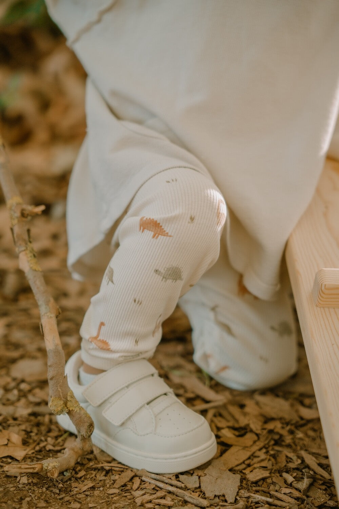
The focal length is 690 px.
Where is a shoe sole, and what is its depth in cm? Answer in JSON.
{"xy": [146, 461], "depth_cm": 58.9}
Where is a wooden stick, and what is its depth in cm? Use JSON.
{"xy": [178, 492], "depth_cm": 56.6}
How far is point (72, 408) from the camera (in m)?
0.58
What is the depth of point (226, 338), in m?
0.75
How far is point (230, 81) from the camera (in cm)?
66.8
